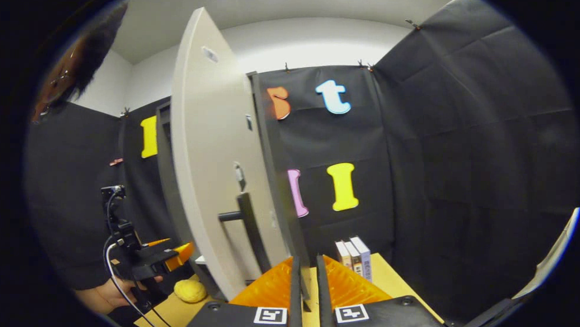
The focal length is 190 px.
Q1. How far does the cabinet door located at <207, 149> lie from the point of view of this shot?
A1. about 178mm

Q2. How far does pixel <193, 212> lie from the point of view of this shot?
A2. about 135mm

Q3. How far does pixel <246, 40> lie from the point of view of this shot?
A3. about 1114mm

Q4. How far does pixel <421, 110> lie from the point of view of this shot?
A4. about 708mm

